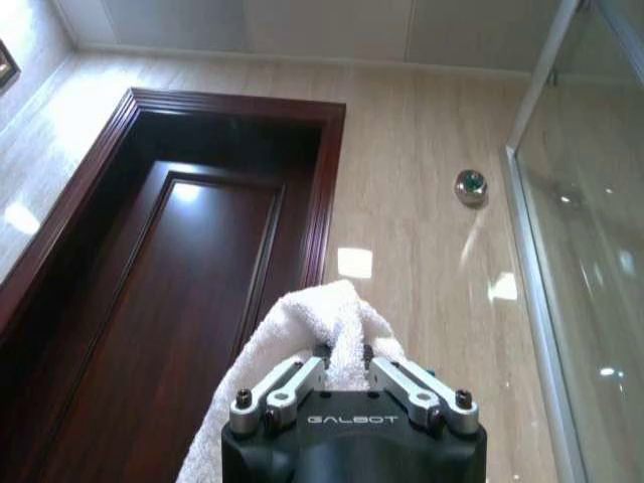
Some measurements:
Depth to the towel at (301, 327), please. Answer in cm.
Around 23.3 centimetres.
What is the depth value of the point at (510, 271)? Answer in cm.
Depth: 86.4 centimetres.
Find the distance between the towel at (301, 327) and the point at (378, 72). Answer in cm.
I get 119.9 centimetres.
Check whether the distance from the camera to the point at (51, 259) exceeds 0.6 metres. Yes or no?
Yes.
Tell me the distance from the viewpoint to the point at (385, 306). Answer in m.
I'd estimate 0.832 metres.
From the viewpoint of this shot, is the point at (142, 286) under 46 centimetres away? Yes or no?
No.
